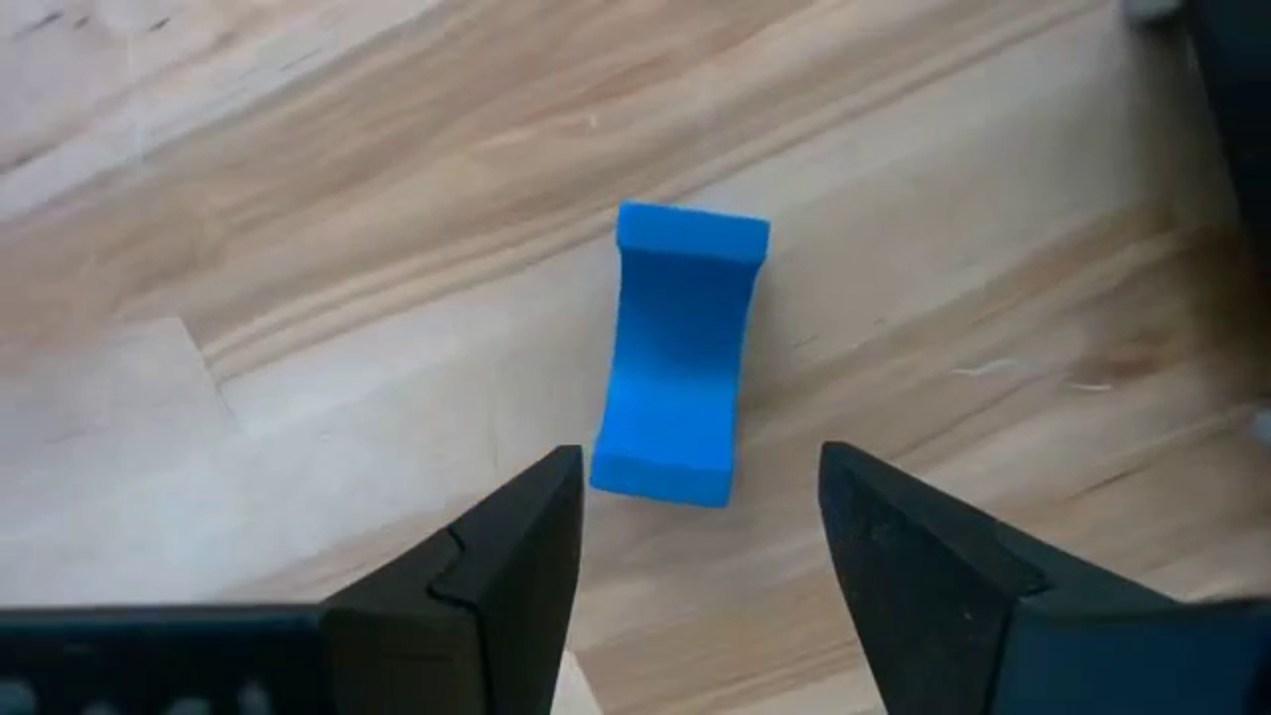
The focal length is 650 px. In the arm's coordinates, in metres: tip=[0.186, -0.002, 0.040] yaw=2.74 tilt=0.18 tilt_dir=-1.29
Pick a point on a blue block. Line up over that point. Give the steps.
Blue block: pixel (680, 354)
Spot straight below the gripper: (711, 412)
Offset right in the image ~ -0.007 m
Offset up in the image ~ 0.012 m
Image right, in the arm's axes = (cos(yaw), sin(yaw)) = (cos(2.74), sin(2.74)) = (-0.920, 0.391)
Image up, in the arm's axes = (-sin(yaw), cos(yaw)) = (-0.391, -0.920)
Move = offset right * image right + offset up * image up = -0.007 * (-0.920, 0.391) + 0.012 * (-0.391, -0.920) = (0.002, -0.014) m
Target = tip + move = (0.186, -0.002) + (0.002, -0.014) = (0.188, -0.016) m
Distance to move = sqrt(0.002**2 + (-0.014)**2) = 0.014 m
Lined up to begin with (within 0.02 m)? 0.014 < 0.02, so yes
